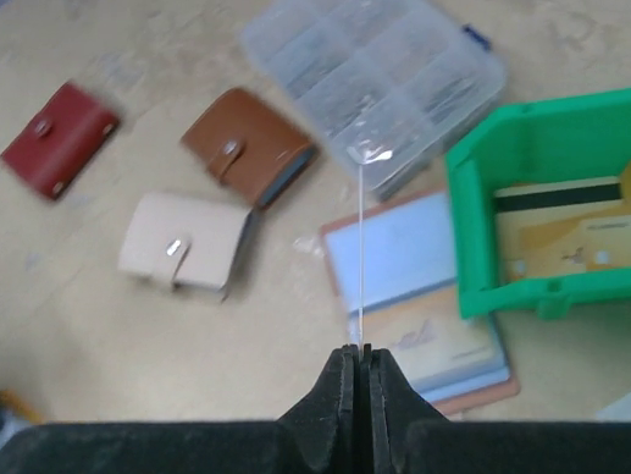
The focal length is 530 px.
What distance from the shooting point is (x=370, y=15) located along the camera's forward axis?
1.423 feet

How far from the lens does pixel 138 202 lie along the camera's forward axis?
500 millimetres

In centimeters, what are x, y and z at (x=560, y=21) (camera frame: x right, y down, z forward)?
(20.0, -17.6, 41.4)

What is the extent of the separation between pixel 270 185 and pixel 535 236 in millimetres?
206

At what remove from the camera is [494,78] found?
37.7cm

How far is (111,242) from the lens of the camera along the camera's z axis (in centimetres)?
49.5

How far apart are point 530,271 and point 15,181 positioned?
50.4cm

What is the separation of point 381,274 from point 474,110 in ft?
0.453

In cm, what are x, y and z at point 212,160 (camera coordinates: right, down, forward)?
(-8.4, -6.4, 45.6)

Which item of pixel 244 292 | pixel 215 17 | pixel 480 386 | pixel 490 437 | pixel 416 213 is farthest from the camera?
pixel 215 17

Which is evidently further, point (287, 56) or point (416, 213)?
point (287, 56)

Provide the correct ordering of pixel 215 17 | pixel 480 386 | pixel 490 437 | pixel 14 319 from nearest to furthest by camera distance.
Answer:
pixel 490 437, pixel 480 386, pixel 14 319, pixel 215 17

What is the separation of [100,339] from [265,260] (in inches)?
6.19

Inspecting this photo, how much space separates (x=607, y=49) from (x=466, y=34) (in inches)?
4.47

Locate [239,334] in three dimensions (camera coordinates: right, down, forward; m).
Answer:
(-0.057, 0.075, 0.419)

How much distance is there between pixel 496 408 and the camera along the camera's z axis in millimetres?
335

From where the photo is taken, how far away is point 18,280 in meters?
0.518

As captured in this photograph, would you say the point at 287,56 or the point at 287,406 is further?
the point at 287,56

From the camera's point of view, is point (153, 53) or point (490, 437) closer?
point (490, 437)

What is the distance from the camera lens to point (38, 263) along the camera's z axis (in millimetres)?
517

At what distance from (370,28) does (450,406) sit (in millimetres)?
298

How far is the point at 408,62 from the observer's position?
404 mm

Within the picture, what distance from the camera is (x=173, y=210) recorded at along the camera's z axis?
453mm
